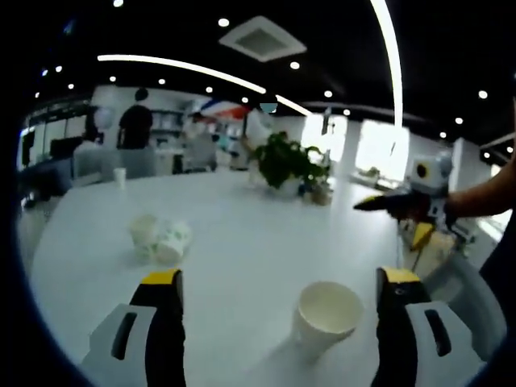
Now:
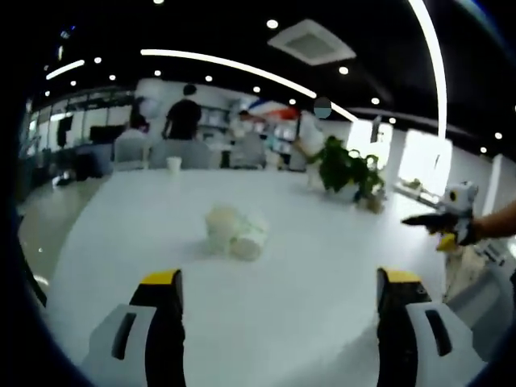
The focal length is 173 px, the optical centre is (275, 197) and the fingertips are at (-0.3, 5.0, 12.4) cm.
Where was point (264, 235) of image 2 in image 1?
[185, 241]
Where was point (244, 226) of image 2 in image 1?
[163, 234]
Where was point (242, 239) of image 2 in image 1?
[161, 246]
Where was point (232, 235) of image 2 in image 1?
[153, 243]
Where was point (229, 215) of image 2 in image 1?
[148, 223]
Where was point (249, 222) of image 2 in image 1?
[168, 229]
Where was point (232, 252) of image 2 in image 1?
[158, 260]
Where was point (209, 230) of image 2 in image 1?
[134, 239]
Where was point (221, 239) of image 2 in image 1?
[144, 248]
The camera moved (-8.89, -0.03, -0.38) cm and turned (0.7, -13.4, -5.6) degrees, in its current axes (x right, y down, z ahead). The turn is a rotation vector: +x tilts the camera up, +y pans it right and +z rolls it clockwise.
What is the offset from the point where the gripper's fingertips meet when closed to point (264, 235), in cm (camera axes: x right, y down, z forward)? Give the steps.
In image 1: (185, 241)
Lens distortion: too large to triangulate
Depth by eye ≈ 33.2 cm
Right of the camera ≈ -2.0 cm
Down from the camera ≈ 7.5 cm
Offset = (right, down, depth) − fingertips = (-2.0, 7.5, 33.2) − (-0.3, 5.0, 12.4) = (-1.7, 2.5, 20.8) cm
Is that point where the fingertips would close? no
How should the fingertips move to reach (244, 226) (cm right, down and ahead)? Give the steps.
In image 1: (163, 234)
Lens distortion: too large to triangulate
Depth by eye ≈ 31.8 cm
Right of the camera ≈ -5.7 cm
Down from the camera ≈ 5.5 cm
Offset = (right, down, depth) − fingertips = (-5.7, 5.5, 31.8) − (-0.3, 5.0, 12.4) = (-5.4, 0.5, 19.4) cm
Is that point where the fingertips would close? no
